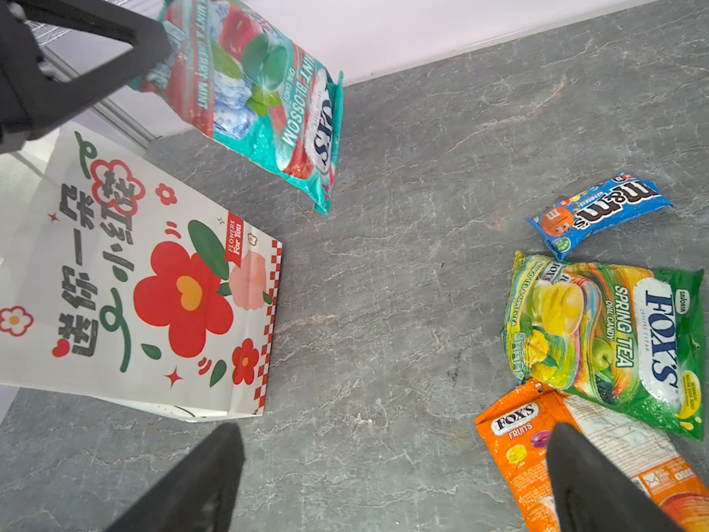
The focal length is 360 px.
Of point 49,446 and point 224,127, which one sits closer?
point 224,127

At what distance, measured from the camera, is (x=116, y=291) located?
0.315m

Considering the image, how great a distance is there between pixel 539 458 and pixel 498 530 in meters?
0.069

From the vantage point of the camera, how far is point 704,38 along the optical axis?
360 millimetres

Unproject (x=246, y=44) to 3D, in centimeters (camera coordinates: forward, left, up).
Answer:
(24.3, 7.2, 14.1)

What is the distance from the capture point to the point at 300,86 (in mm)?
274

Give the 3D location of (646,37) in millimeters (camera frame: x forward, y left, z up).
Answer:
(396, -370, 271)

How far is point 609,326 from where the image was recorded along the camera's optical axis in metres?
0.271

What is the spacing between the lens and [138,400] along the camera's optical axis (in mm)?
321

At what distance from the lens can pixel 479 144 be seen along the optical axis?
44.6 centimetres

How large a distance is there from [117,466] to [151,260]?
31.6cm

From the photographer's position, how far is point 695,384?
24.1 cm

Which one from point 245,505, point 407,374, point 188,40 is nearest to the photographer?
point 188,40

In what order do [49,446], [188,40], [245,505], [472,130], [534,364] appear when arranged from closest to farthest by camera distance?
[188,40], [534,364], [245,505], [472,130], [49,446]

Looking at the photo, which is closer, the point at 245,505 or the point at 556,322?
the point at 556,322

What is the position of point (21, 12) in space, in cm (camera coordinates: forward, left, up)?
(15.8, 13.8, 10.0)

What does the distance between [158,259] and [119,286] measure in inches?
1.63

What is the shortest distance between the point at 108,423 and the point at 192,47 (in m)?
0.524

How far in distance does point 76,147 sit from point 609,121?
525 millimetres

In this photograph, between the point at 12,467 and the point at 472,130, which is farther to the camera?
the point at 12,467

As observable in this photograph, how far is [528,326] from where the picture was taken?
0.300m

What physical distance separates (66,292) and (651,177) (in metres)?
0.522

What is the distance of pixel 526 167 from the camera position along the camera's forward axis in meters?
0.402
